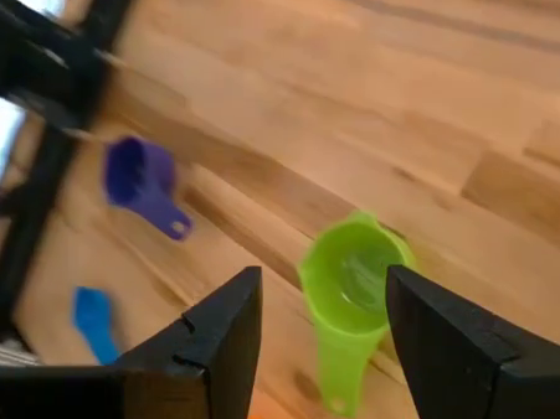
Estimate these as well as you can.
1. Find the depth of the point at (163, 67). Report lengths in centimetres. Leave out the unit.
47.7
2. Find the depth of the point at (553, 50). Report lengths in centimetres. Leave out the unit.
26.3
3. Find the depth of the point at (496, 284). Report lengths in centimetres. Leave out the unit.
26.9
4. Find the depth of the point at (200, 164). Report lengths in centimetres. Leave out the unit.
42.9
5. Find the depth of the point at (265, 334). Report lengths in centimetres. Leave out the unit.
36.6
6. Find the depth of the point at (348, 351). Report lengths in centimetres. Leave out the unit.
31.0
